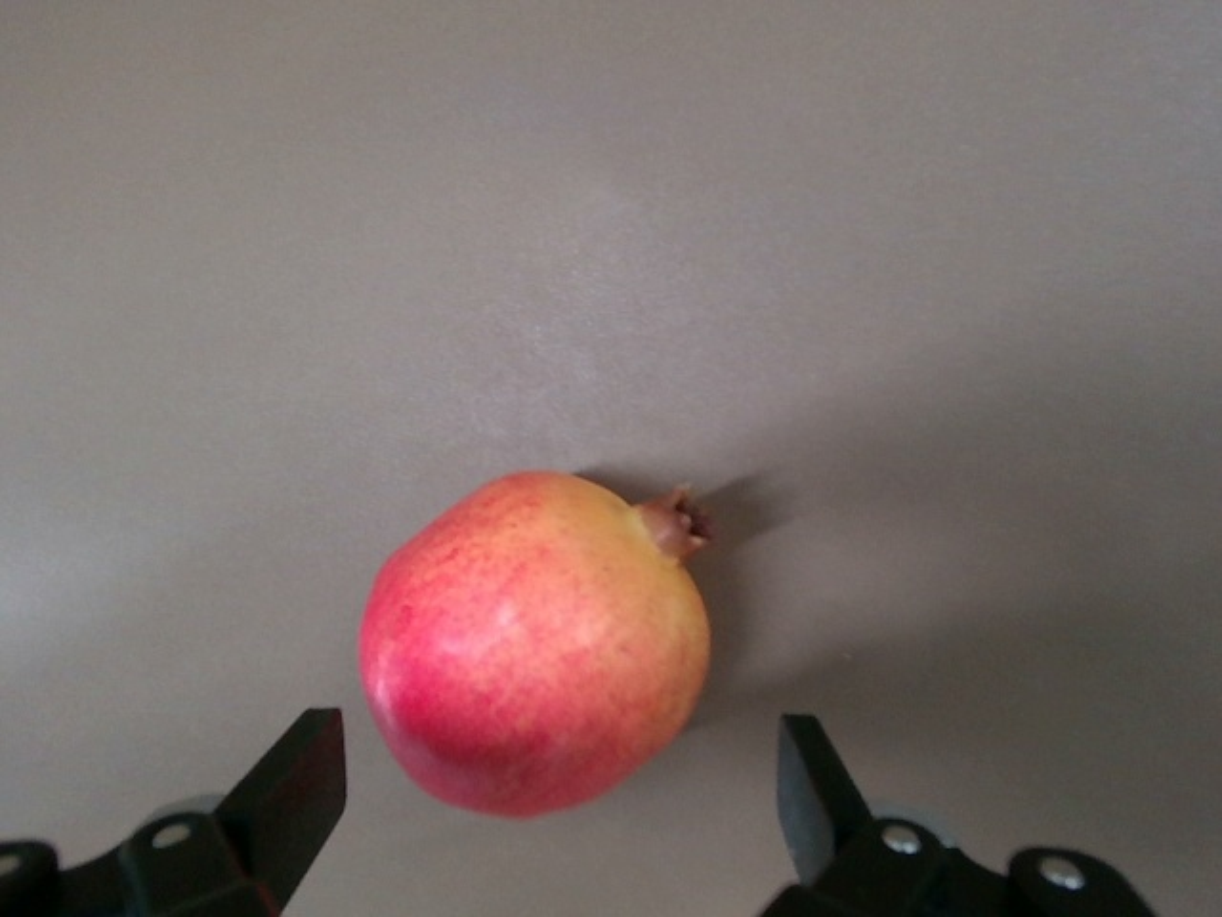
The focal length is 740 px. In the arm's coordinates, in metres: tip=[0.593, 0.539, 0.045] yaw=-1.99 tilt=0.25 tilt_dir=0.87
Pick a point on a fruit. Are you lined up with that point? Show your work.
Fruit: at (537, 640)
Spot straight below the gripper: (567, 730)
Offset right in the picture ≈ 0.003 m
Offset up in the picture ≈ 0.028 m
Picture right, in the arm's axes = (cos(yaw), sin(yaw)) = (cos(-1.99), sin(-1.99)) = (-0.407, -0.913)
Picture up, in the arm's axes = (-sin(yaw), cos(yaw)) = (0.913, -0.407)
Move = offset right × picture right + offset up × picture up = 0.003 × (-0.407, -0.913) + 0.028 × (0.913, -0.407) = (0.024, -0.014) m
Target = tip + move = (0.593, 0.539) + (0.024, -0.014) = (0.617, 0.525) m
Length of the move = √(0.024² + (-0.014)²) = 0.028 m
Lined up (within 0.02 m)? 0.028 ≥ 0.02, so no
